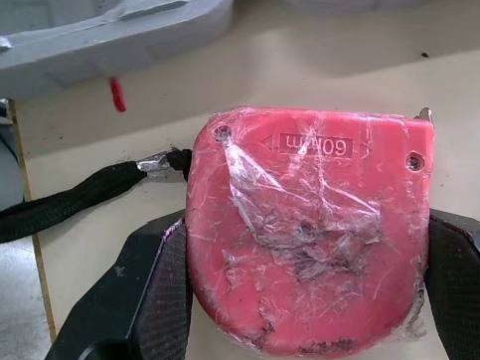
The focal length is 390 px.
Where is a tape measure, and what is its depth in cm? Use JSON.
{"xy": [309, 221], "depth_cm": 8.8}
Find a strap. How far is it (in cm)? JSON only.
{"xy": [51, 204], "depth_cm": 10.2}
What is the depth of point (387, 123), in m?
0.093
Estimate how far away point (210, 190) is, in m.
0.091
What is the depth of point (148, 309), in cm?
6.3
